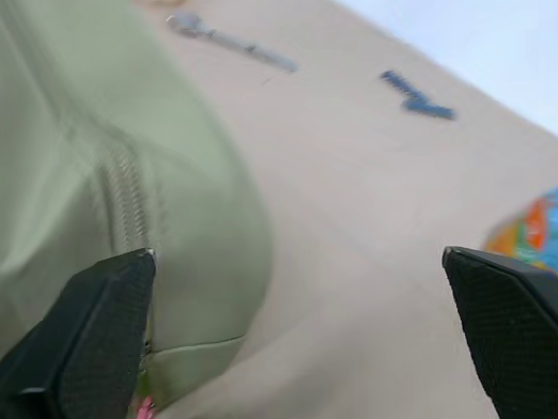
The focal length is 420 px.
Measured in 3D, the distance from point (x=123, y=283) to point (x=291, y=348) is 18.3 centimeters.
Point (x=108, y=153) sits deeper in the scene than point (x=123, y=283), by 2.3 centimeters.
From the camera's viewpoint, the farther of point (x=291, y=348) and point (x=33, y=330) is point (x=291, y=348).
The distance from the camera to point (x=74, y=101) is 11.1 centimeters.
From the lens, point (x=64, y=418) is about 5.8 centimeters away.
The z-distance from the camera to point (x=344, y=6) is 61.8 centimeters.
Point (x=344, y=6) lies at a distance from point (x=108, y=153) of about 60.3 centimeters.
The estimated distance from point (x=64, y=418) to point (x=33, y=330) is 1.5 centimeters.
